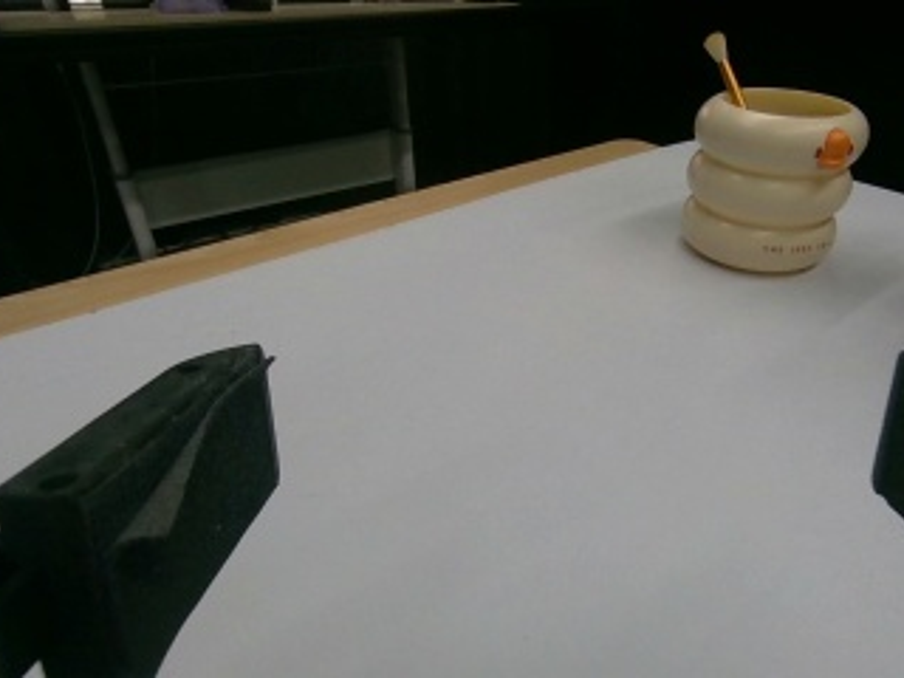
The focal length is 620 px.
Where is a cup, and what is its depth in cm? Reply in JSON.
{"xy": [772, 185], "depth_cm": 36.7}
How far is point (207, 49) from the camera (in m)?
0.96
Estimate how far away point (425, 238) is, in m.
0.45
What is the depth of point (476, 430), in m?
0.27
